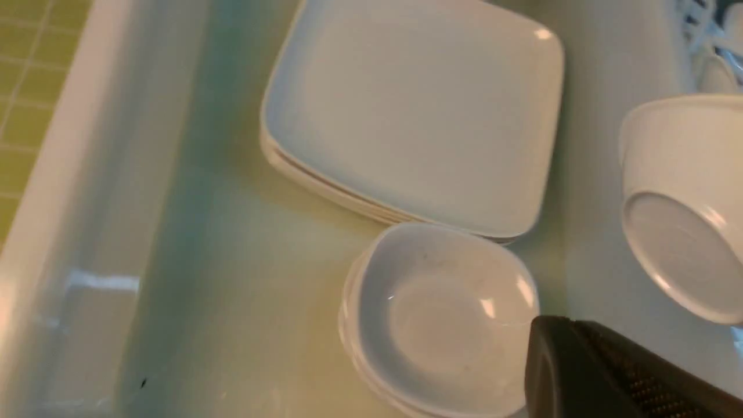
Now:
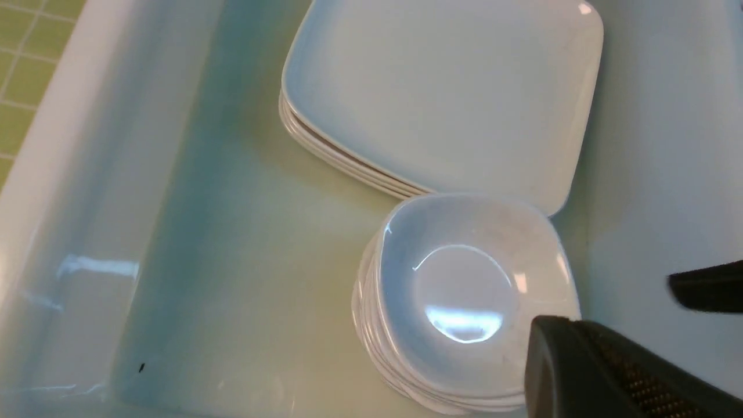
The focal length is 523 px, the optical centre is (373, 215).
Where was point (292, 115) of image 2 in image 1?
[274, 148]
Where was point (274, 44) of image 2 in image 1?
[257, 77]
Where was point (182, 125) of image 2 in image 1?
[172, 159]
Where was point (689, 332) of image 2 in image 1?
[651, 340]
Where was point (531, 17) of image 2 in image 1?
[501, 43]
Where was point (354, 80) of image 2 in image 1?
[333, 110]
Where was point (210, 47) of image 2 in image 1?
[197, 83]
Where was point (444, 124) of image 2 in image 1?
[420, 148]
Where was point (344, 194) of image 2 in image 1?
[327, 218]
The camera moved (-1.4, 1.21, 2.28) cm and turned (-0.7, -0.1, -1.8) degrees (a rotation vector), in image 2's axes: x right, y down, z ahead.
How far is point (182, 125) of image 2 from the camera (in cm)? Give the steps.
Match in image 1: (172, 159)
Lens distortion: small
Corrected for the turn = (172, 159) rotated by (0.7, 0.1, 1.8) degrees = (175, 146)
Disparity in y = 146 - 125 = 21 px
Pixels from centre = 146 - 215 = -69 px
Depth = (focal length * move down - pixels from centre * move ahead) / disparity = (523 * 1.21 - (-69) * 2.28) / 21 = (632.83 - (-157.32)) / 21 = 790.15 / 21 = 37.6 cm
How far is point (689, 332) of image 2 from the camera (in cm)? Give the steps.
Match in image 1: (651, 340)
Lens distortion: small
Corrected for the turn = (651, 340) rotated by (0.7, 0.1, 1.8) degrees = (647, 342)
Disparity in x = 647 - 689 = -42 px
Pixels from centre = 647 - 373 = 274 px
Depth = (focal length * move right - pixels from centre * move ahead) / disparity = (523 * (-1.4) - 274 * 2.28) / (-42) = (-732.2 - 624.72) / (-42) = -1356.92 / (-42) = 32.3 cm
